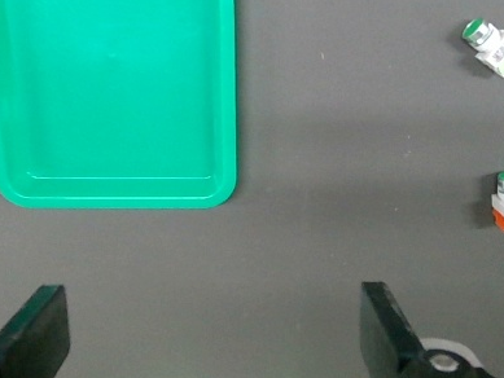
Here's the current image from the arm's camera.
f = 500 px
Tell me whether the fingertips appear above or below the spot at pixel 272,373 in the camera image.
In the camera image, the fingertips are above the spot at pixel 272,373.
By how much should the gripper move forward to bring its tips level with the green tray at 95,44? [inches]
Roughly 14.9 inches.
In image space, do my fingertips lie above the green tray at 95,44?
No.
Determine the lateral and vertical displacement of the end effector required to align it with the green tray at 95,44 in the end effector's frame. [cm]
Shift 15.1 centimeters to the left and 11.7 centimeters up.
